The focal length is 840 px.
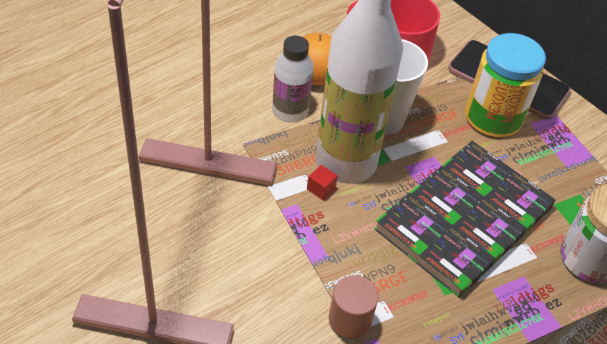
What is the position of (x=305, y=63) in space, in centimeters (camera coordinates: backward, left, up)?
(-98.9, -0.2, 12.8)

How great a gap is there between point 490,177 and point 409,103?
13.0cm

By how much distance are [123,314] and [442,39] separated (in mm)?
600

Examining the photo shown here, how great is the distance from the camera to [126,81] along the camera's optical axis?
58.2 centimetres

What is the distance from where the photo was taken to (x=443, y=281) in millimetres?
911

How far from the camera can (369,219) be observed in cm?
96.1

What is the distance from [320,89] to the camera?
109.2 cm

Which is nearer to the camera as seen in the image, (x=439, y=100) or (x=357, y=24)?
(x=357, y=24)

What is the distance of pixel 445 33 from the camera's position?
1.183m

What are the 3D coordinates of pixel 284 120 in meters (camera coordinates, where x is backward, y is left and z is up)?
(-1.050, 0.024, 0.064)

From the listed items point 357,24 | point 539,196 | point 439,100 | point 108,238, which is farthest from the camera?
point 439,100

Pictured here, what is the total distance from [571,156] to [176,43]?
536 millimetres

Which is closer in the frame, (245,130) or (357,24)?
(357,24)

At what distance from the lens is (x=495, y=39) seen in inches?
39.45

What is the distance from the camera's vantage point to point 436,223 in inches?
37.16

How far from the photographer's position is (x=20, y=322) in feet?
2.780

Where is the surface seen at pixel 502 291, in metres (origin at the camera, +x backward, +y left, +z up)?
(-0.912, -0.217, -0.130)

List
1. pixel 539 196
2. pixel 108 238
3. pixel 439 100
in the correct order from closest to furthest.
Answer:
1. pixel 108 238
2. pixel 539 196
3. pixel 439 100

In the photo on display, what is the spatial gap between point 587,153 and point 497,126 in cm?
12.2

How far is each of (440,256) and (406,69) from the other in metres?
0.245

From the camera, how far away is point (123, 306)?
0.852m

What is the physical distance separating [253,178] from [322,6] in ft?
1.126

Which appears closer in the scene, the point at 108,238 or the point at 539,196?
the point at 108,238
